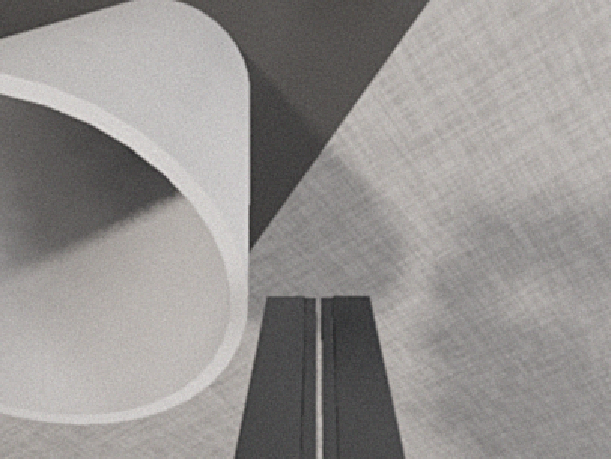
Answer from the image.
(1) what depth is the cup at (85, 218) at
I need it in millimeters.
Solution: 154mm
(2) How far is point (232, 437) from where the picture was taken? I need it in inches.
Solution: 11.1in
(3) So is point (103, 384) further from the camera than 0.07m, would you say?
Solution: yep
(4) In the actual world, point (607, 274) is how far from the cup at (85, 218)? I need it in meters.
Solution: 0.192m
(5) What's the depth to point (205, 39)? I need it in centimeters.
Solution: 14.0cm
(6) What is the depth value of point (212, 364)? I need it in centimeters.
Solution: 10.4cm
